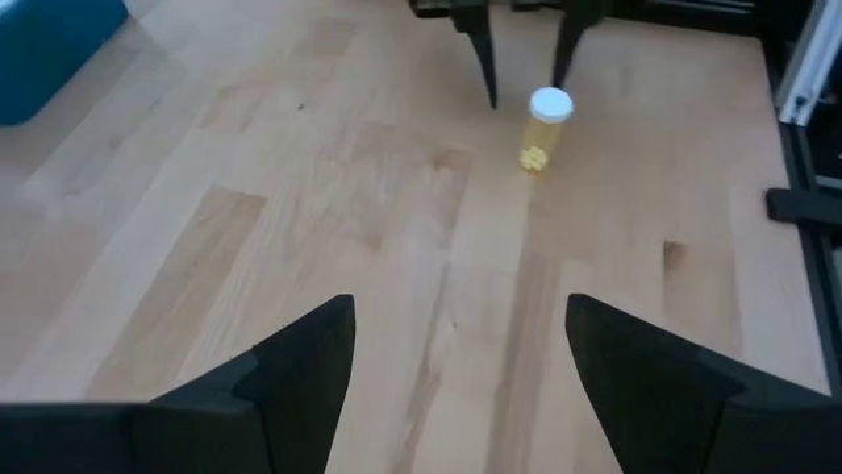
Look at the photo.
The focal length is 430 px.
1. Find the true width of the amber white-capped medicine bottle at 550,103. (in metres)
about 0.02 m
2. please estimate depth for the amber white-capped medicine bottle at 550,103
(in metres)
about 0.27 m
